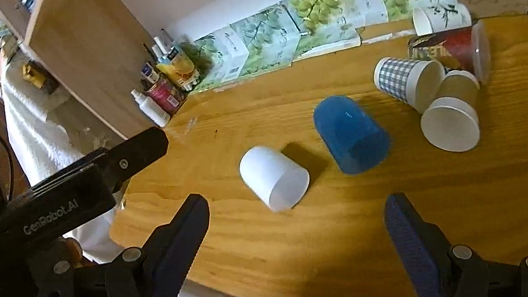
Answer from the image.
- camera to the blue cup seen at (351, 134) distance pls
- 30.9 centimetres.
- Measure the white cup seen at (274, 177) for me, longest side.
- 10.1 centimetres.
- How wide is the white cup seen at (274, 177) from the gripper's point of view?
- 6.5 centimetres.
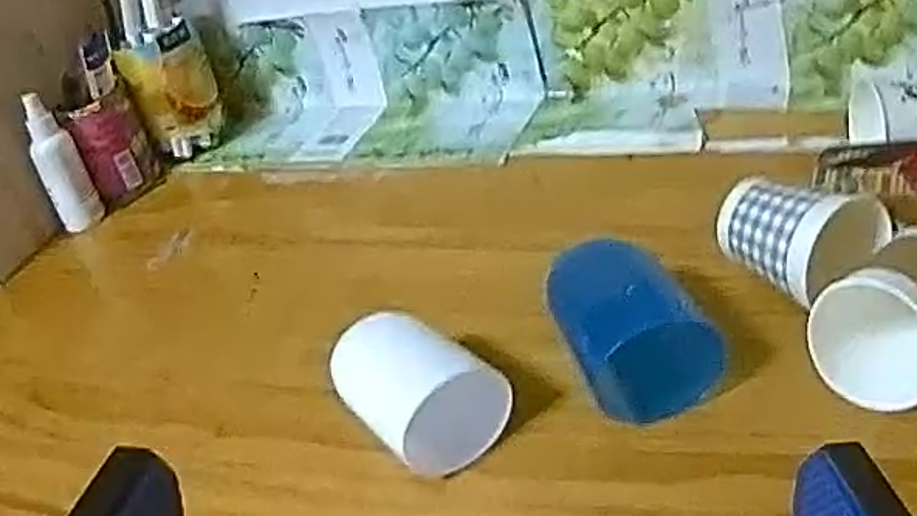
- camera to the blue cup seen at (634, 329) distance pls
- 45.5 centimetres.
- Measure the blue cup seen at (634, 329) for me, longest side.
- 10.7 centimetres.
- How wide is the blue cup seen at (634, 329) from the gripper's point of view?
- 6.9 centimetres.
